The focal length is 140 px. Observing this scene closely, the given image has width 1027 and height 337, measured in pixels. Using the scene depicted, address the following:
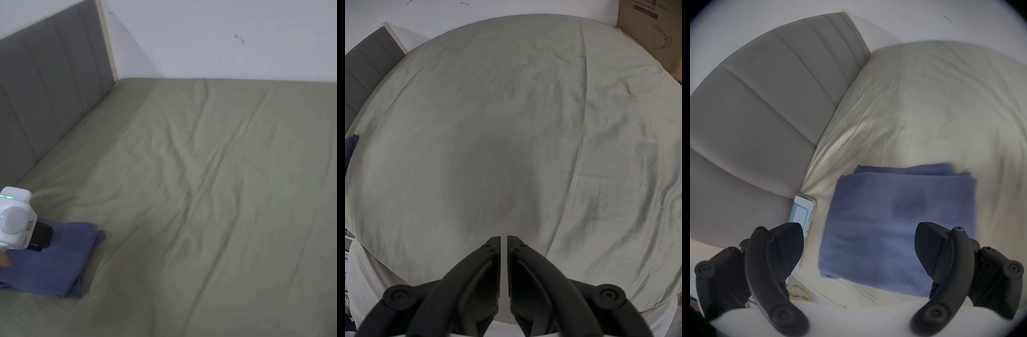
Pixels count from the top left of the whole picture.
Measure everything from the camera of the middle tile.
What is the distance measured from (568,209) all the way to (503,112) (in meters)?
0.155

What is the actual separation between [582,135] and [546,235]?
0.418ft

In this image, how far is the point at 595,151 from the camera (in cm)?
15.9

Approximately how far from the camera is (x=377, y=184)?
19.7 cm

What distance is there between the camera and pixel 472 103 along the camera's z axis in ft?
0.721

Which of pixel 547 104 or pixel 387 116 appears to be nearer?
pixel 547 104

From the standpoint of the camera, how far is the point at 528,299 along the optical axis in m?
0.059

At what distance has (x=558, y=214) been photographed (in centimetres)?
14.0

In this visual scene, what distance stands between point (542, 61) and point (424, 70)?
0.372m

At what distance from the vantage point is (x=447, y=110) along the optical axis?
22.6 centimetres

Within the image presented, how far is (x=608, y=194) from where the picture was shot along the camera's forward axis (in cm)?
13.9

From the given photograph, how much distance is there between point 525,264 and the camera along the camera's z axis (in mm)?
68

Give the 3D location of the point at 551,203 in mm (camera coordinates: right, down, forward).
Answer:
(40, 36, 146)

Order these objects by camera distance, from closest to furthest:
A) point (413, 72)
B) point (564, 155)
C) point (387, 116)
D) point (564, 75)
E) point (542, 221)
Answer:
point (542, 221), point (564, 155), point (564, 75), point (387, 116), point (413, 72)

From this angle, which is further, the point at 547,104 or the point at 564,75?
the point at 564,75

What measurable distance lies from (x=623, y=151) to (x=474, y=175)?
19.5 cm

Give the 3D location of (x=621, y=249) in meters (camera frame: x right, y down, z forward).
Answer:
(0.122, 0.086, 0.114)

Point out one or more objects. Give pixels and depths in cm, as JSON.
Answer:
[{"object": "bedsheet", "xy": [523, 129], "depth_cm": 18.5}]
